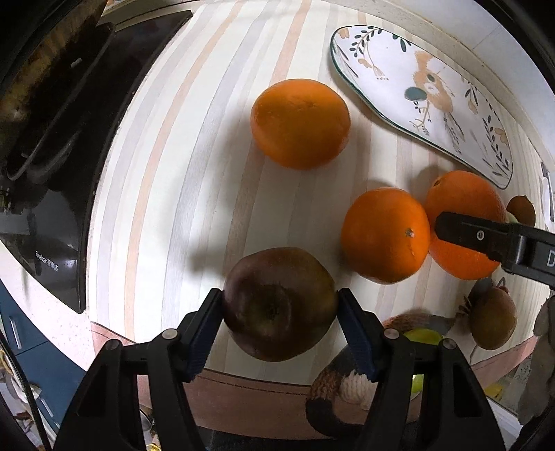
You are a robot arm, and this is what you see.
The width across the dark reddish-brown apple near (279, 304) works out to 0.058 m.
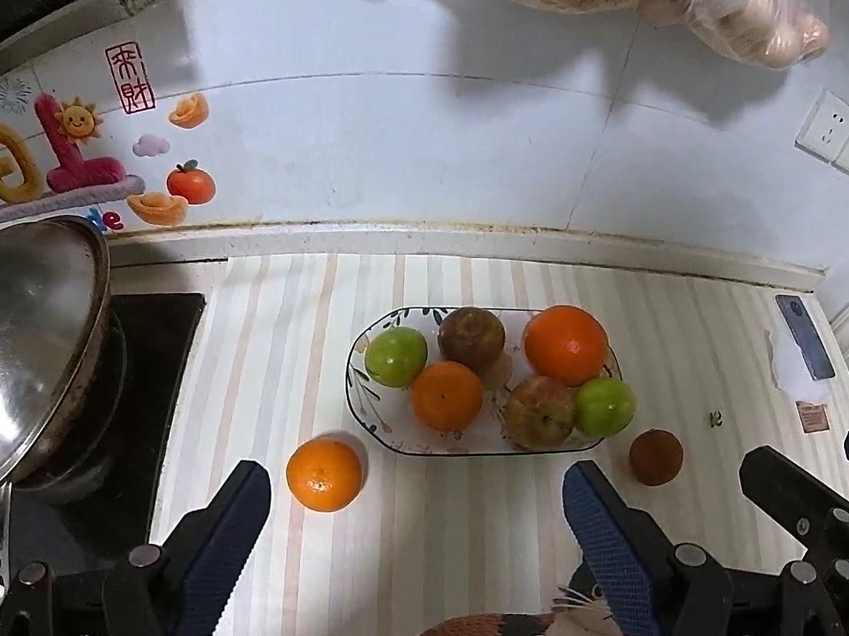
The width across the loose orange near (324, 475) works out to 0.069 m.
